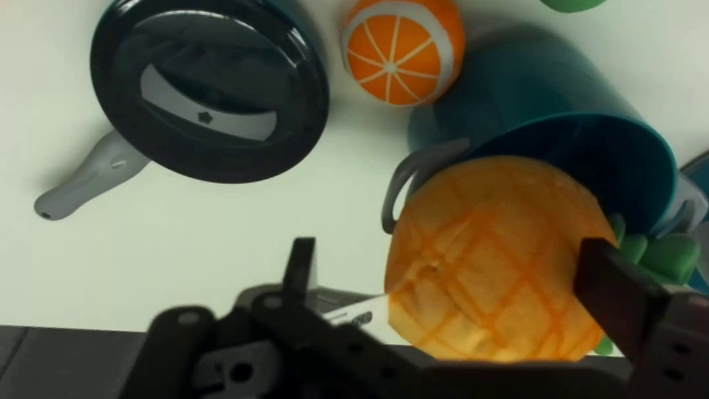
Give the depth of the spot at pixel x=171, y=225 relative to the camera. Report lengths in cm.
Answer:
34.3 centimetres
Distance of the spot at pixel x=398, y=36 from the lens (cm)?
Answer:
20.9 centimetres
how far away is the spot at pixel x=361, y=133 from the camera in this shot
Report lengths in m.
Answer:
0.291 metres
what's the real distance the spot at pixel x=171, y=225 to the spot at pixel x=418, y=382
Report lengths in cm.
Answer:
29.6 centimetres
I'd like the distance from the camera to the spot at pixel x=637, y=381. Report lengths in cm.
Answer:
8.2 centimetres
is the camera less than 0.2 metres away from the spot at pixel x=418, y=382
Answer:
yes
